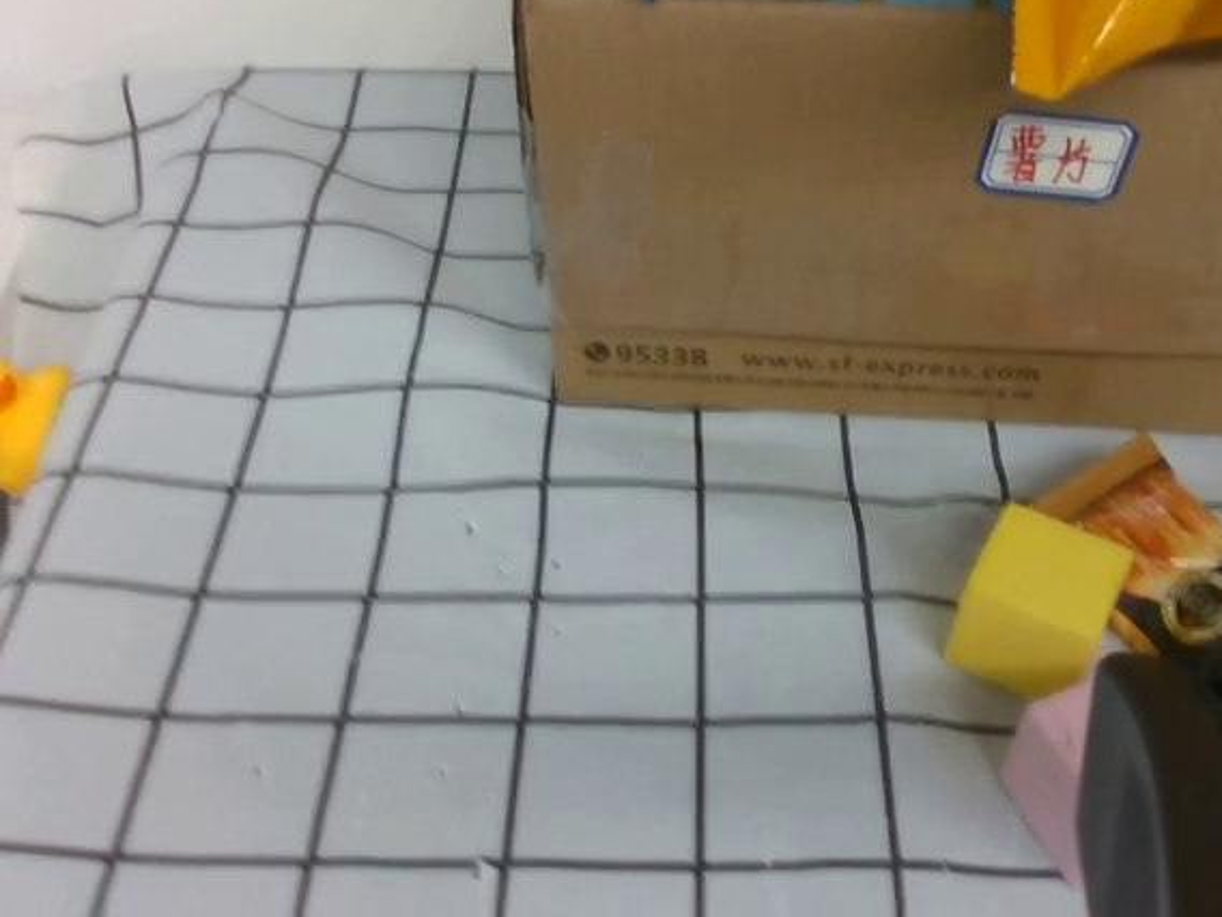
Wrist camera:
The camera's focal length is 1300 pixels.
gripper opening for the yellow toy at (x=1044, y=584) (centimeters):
3.6
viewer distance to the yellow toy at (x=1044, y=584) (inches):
13.6
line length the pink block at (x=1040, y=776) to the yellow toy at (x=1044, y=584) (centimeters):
5.0
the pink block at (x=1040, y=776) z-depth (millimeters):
324
